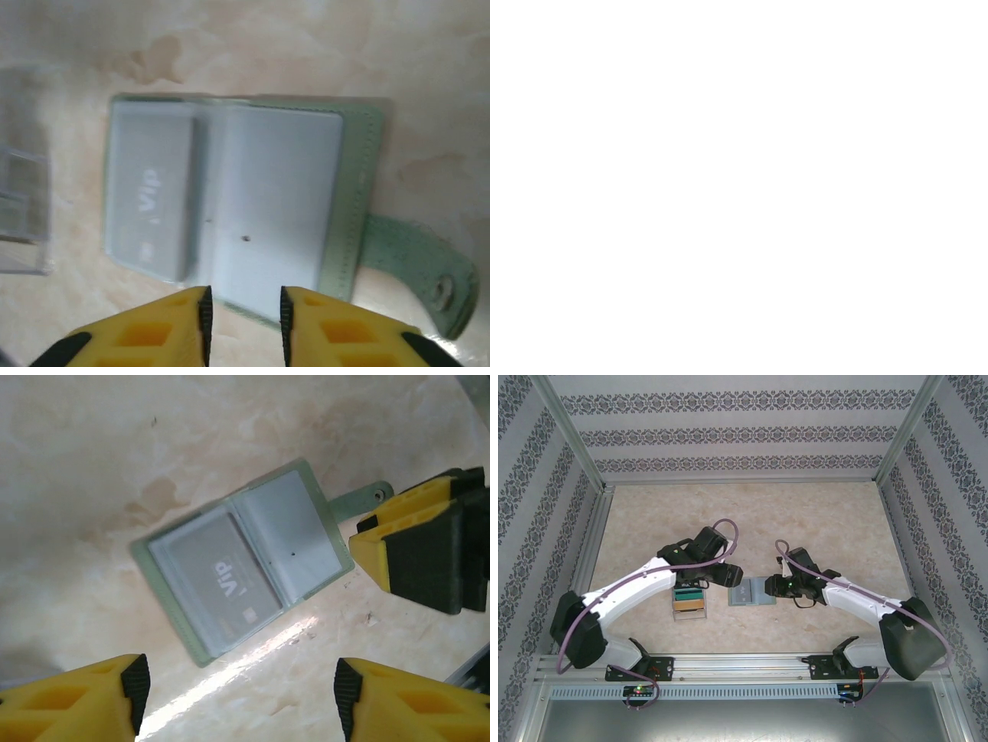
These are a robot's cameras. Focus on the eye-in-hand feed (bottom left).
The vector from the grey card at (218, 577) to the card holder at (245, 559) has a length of 2.6 cm.
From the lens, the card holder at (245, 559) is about 23.1 cm away.
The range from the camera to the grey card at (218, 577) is 22.2 cm.
